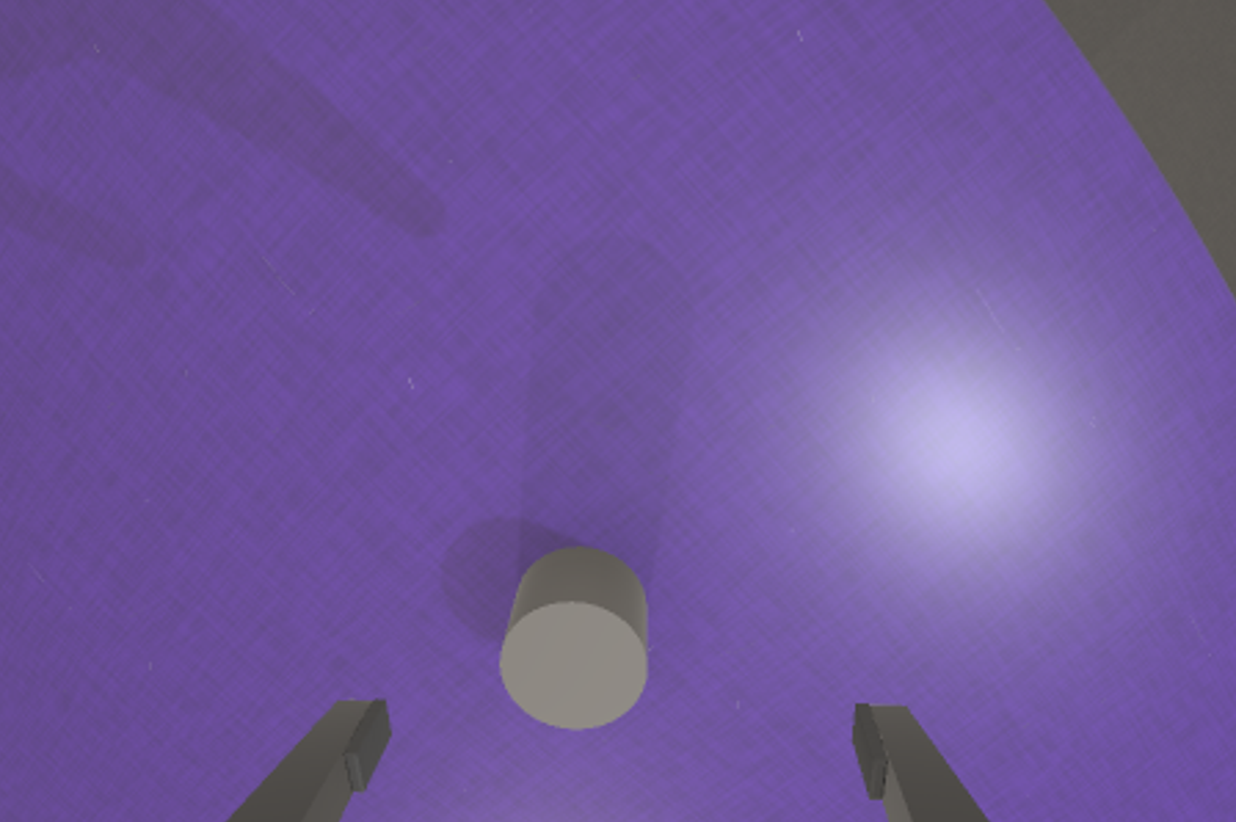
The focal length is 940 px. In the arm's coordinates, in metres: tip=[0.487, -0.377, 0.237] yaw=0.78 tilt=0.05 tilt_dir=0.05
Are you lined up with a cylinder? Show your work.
Cylinder: pixel (577, 638)
Spot straight below the gripper: (629, 431)
Gap right in the image ~ -0.017 m
Gap up in the image ~ -0.054 m
Image right, in the arm's axes = (cos(yaw), sin(yaw)) = (cos(0.78), sin(0.78)) = (0.711, 0.703)
Image up, in the arm's axes = (-sin(yaw), cos(yaw)) = (-0.703, 0.711)
Move = gap right * image right + gap up * image up = -0.017 * (0.711, 0.703) + (-0.054) * (-0.703, 0.711) = (0.026, -0.050) m
Goal = tip + move = (0.487, -0.377) + (0.026, -0.050) = (0.513, -0.427) m
Distance to move = sqrt(0.026**2 + (-0.050)**2) = 0.056 m
Lined up (within 0.02 m)? 0.056 >= 0.02, so no
